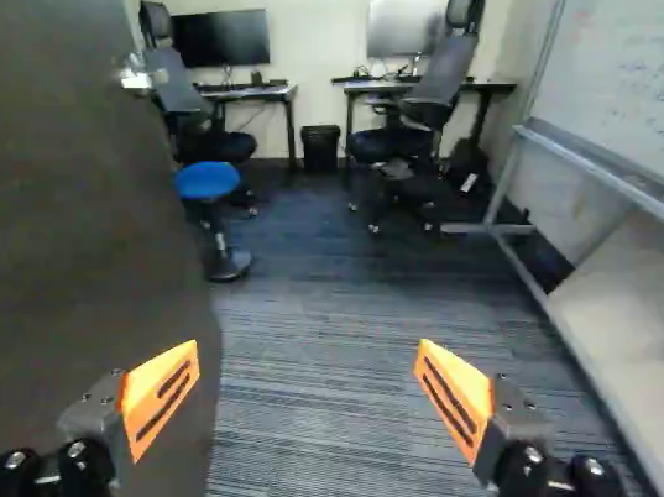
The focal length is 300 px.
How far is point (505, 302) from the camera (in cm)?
145.3
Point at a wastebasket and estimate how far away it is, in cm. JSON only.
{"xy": [320, 139], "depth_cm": 273.2}
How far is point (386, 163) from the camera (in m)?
1.85
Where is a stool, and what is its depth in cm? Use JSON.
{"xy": [203, 183], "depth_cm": 136.3}
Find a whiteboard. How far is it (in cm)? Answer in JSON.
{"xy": [612, 84], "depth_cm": 94.2}
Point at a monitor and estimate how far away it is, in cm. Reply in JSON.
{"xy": [213, 40], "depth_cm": 240.9}
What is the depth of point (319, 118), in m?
2.80
